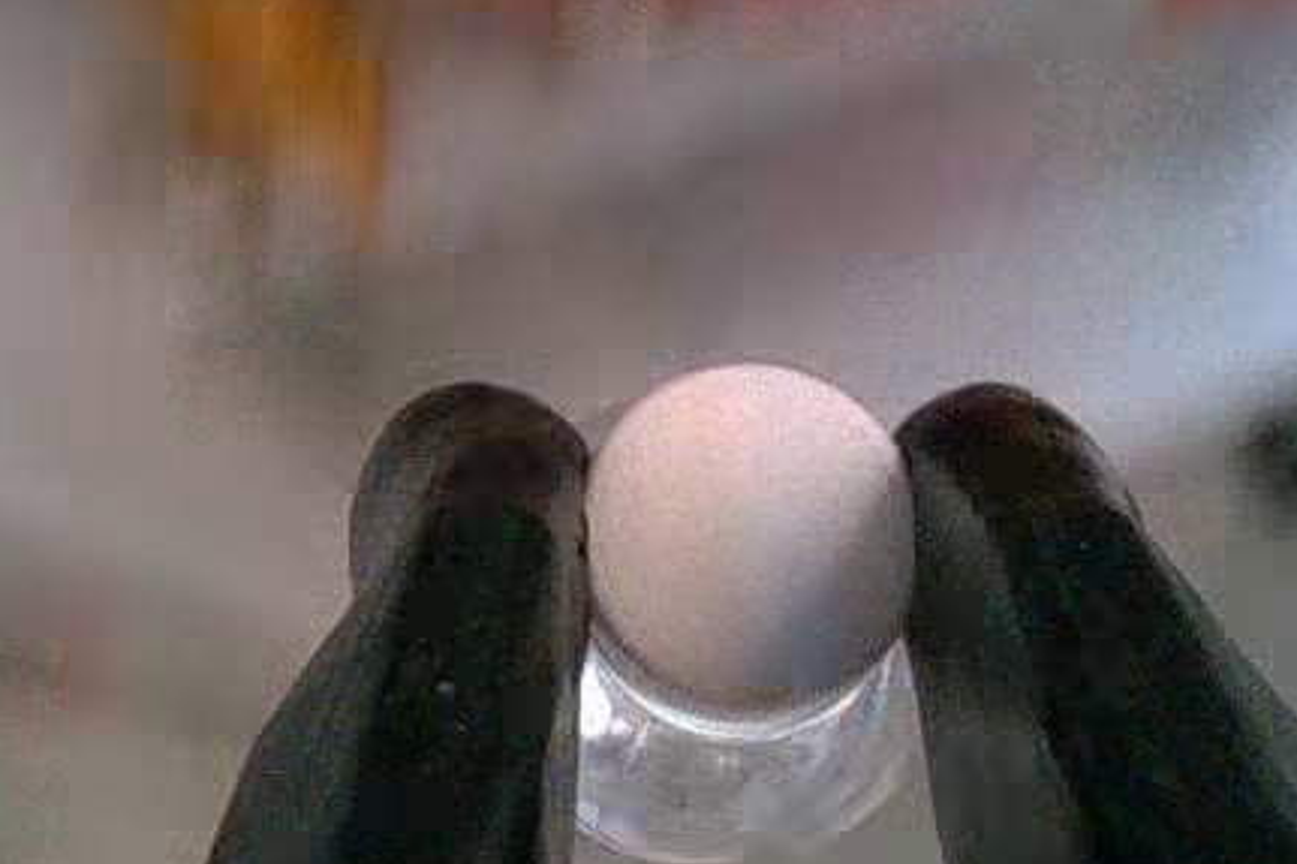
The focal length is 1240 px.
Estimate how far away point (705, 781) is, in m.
0.11
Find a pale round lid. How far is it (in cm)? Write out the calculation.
Position in the image: (750, 525)
Edge pixels: (749, 365), (749, 705)
Apparent size = 705 − 365 = 340 px
Real size ≈ 2.7 cm
Distance from the camera = focal length × real size / apparent size = 1240 × 2.7 / 340 = 9.8 cm
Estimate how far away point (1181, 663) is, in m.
0.07
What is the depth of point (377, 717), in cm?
6.2
